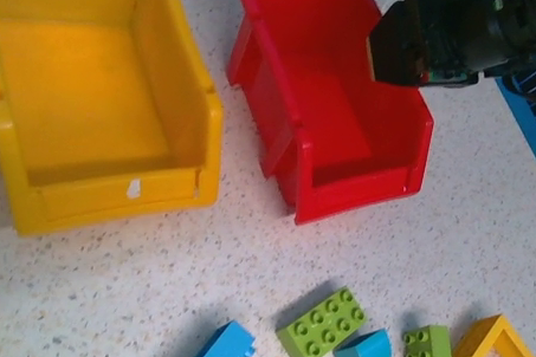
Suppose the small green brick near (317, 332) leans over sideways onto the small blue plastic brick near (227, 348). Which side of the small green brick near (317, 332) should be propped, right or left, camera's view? left
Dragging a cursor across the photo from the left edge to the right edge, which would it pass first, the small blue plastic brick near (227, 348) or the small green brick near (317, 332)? the small blue plastic brick
